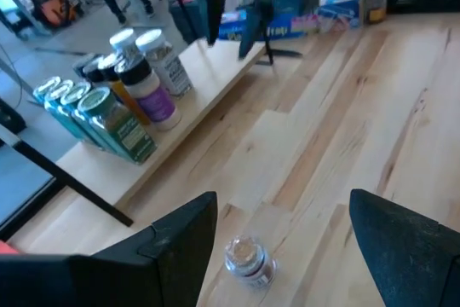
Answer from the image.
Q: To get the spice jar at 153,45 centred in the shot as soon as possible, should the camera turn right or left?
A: left
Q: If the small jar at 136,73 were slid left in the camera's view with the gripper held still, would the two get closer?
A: no
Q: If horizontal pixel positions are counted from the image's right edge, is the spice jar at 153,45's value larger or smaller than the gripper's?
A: larger
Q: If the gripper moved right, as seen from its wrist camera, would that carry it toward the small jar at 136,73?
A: no
